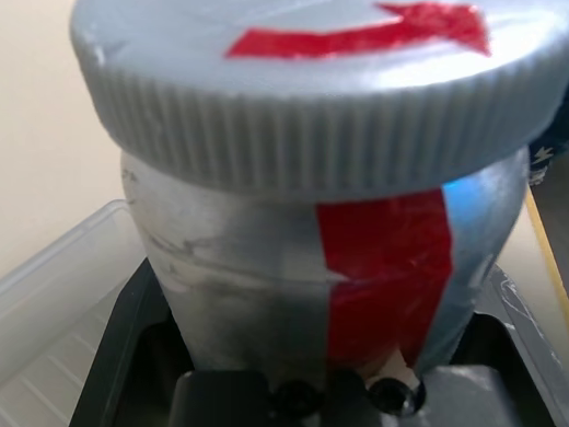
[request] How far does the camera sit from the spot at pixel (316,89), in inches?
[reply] 1.8 inches
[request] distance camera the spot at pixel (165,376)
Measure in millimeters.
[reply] 82 millimeters
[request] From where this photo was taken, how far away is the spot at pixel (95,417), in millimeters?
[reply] 67 millimeters
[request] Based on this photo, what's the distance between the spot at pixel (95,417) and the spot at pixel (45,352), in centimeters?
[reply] 15.5 centimeters
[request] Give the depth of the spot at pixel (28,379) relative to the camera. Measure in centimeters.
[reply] 18.7 centimeters
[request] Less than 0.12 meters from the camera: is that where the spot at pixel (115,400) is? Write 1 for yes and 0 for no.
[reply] 1
